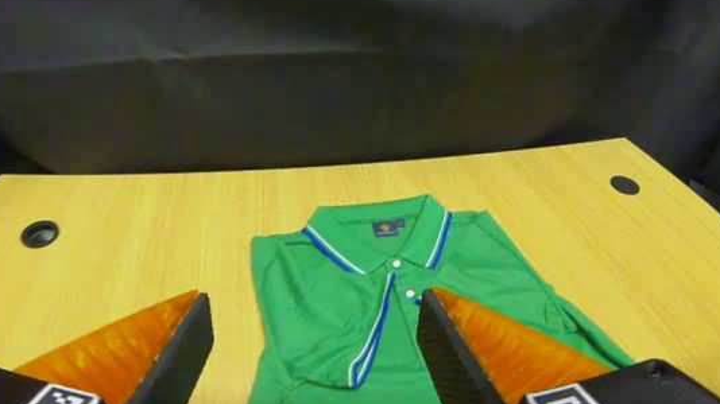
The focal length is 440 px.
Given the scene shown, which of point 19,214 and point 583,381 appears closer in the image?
point 583,381

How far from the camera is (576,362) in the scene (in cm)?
10.0

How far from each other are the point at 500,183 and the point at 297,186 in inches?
10.99

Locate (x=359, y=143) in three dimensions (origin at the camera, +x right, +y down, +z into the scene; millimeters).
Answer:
(-1, -93, 603)

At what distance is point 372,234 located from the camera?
0.50 meters

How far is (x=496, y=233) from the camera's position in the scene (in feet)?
1.61

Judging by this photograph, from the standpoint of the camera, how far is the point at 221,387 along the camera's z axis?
32.1 centimetres

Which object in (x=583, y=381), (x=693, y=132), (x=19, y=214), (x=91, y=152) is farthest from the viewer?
(x=693, y=132)

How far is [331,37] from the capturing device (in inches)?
19.21

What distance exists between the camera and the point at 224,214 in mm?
509

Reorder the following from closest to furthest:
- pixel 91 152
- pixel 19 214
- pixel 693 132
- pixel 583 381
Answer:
pixel 583 381 < pixel 19 214 < pixel 91 152 < pixel 693 132

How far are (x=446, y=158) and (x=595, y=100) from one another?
0.919 feet

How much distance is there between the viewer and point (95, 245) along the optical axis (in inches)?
17.03

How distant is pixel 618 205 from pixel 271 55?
52.9cm

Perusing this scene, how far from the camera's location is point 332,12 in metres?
0.47

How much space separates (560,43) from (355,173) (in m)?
0.37

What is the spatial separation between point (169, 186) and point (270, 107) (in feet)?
0.60

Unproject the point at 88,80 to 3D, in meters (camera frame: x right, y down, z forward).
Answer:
(-0.347, -0.164, 0.450)

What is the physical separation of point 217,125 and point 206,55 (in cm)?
11.1

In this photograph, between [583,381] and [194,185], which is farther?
[194,185]

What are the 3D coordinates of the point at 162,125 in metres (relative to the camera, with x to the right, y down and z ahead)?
(-0.262, -0.108, 0.521)

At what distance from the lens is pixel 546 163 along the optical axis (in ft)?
2.07

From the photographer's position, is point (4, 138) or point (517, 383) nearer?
point (517, 383)
